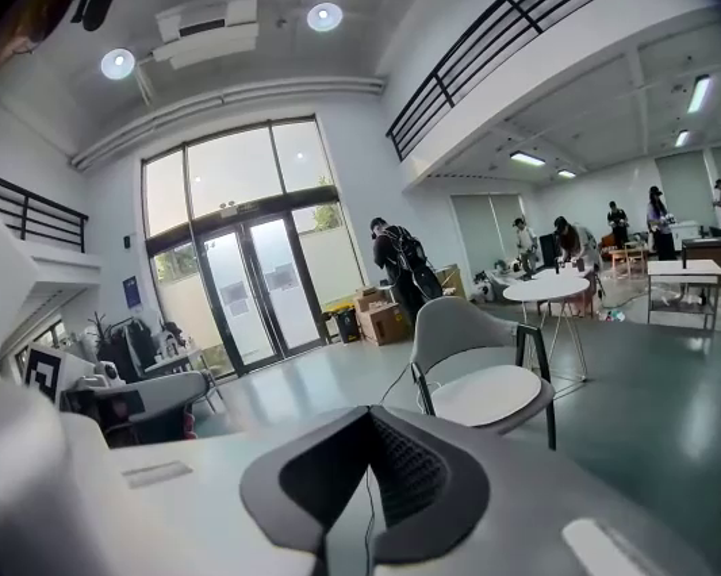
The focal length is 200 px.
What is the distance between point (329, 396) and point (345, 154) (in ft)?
12.47

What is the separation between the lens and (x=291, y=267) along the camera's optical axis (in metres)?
3.37

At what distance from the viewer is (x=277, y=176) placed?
330.7 cm

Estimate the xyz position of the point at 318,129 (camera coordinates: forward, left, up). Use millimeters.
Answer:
(3463, 845, 3092)

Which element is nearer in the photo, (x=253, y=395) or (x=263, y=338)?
(x=253, y=395)

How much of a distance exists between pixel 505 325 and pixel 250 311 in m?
3.42

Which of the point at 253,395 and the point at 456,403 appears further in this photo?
the point at 253,395

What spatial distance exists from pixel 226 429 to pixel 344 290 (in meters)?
2.65

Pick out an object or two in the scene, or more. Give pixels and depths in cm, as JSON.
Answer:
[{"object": "chair", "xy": [457, 329], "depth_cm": 84.8}]

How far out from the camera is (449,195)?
13.103 feet

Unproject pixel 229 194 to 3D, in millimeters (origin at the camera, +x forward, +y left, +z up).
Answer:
(3054, 2226, 1616)

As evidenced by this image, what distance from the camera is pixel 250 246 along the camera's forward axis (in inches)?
125.25

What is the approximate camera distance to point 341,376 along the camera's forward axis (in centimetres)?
213.2

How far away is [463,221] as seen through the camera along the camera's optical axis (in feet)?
13.54

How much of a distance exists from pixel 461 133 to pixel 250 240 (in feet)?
11.24

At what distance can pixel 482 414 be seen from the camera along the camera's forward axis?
528mm

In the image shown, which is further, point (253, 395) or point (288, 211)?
point (288, 211)

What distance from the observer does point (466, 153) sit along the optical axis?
2906 millimetres
